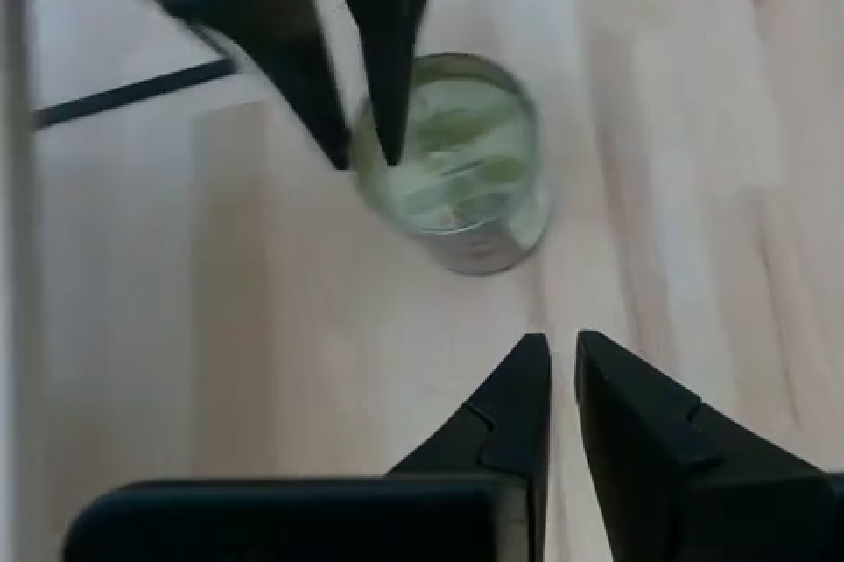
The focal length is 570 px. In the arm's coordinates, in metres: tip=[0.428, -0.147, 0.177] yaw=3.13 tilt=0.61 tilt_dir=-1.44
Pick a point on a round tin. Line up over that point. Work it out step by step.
Round tin: at (461, 196)
Going straight down, the gripper lands at: (559, 381)
Gap right in the picture: about -0.035 m
Gap up in the picture: about 0.065 m
Picture right, in the arm's axes = (cos(yaw), sin(yaw)) = (cos(3.13), sin(3.13)) = (-1.000, 0.012)
Picture up, in the arm's axes = (-sin(yaw), cos(yaw)) = (-0.012, -1.000)
Move = gap right * picture right + gap up * picture up = -0.035 * (-1.000, 0.012) + 0.065 * (-0.012, -1.000) = (0.034, -0.065) m
New position = tip + move = (0.428, -0.147) + (0.034, -0.065) = (0.462, -0.212) m
Length of the move = sqrt(0.034^2 + (-0.065)^2) = 0.073 m
Lined up already (within 0.02 m)? 0.073 >= 0.02, so no
